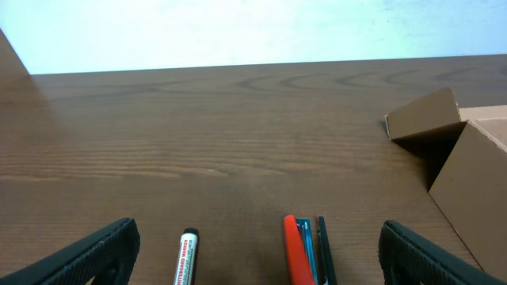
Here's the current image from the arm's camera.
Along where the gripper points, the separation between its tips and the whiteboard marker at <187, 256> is 9.3 cm.
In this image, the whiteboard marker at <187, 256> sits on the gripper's left.
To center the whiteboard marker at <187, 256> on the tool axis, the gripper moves 6.2 cm left and 12.3 cm down.
